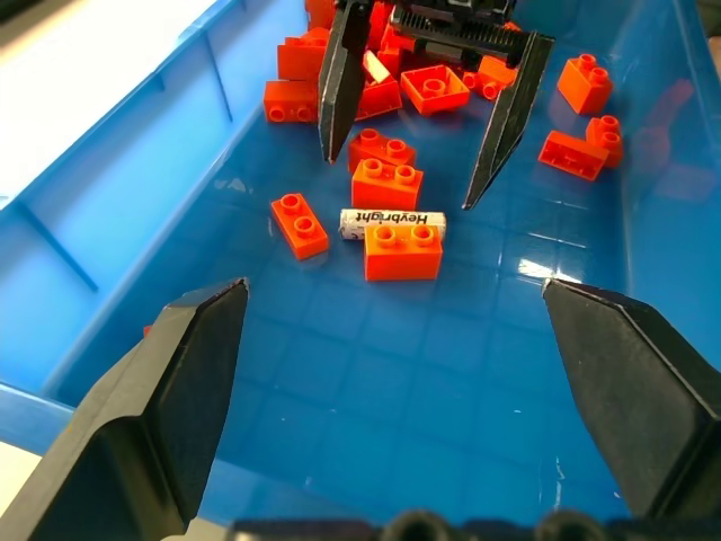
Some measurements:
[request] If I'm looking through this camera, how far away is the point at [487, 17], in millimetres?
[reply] approximately 184mm
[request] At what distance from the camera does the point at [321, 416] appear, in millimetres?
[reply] approximately 155mm
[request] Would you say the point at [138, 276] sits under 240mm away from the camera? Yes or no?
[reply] yes
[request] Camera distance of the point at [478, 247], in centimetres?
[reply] approximately 20.2cm
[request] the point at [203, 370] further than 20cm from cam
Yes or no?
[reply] no
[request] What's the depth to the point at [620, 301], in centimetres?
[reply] approximately 7.8cm
